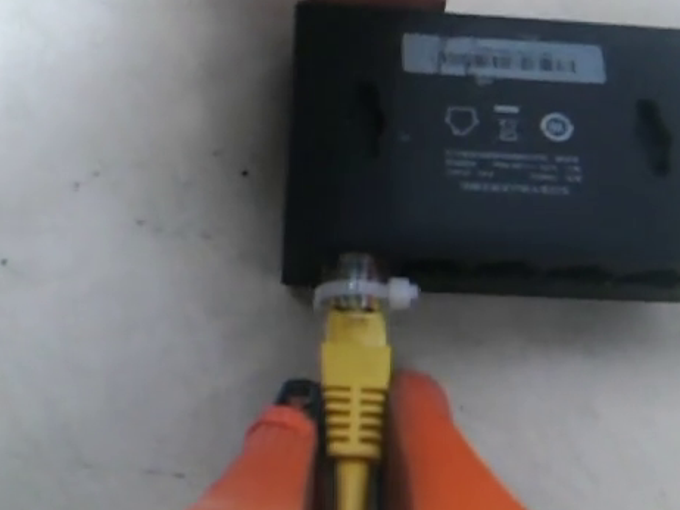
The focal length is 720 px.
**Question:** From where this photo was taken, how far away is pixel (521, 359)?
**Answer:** 14.6 centimetres

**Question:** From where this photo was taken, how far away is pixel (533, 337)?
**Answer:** 14.8 centimetres

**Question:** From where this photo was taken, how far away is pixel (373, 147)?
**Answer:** 12.1 centimetres

